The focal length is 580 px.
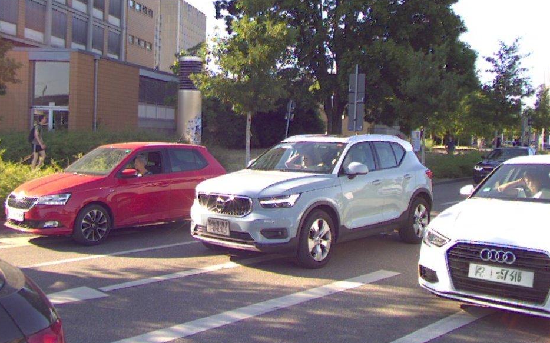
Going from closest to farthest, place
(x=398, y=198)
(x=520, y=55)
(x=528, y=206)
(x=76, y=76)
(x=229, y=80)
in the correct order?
1. (x=528, y=206)
2. (x=398, y=198)
3. (x=229, y=80)
4. (x=76, y=76)
5. (x=520, y=55)

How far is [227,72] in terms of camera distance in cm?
1572

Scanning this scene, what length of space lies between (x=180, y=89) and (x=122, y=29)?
37726 millimetres

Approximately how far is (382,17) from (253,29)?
1982 centimetres

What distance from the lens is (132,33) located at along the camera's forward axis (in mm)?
59007

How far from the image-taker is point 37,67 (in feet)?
88.8

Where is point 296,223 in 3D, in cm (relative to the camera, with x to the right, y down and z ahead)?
(24, 58, 698)

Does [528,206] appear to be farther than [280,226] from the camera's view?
No

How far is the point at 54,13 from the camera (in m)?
44.6

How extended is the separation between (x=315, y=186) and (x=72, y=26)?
45.6m

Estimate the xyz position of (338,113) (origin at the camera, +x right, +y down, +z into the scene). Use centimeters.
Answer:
(398, -361, 3843)

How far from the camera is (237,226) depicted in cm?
709

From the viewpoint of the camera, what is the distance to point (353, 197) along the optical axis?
786 cm

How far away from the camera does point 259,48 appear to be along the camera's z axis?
14416mm

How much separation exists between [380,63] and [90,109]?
18.9m

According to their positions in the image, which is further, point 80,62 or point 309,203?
point 80,62

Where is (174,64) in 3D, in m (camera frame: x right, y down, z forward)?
(-4.64, -4.74, 26.42)

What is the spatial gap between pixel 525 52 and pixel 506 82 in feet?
5.73

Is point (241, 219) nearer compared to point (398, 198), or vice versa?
point (241, 219)

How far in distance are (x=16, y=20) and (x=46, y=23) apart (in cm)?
361

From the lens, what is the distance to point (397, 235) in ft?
32.1

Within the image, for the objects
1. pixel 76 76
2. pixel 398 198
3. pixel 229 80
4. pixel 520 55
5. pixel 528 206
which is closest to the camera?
pixel 528 206

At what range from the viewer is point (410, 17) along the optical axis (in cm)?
3364
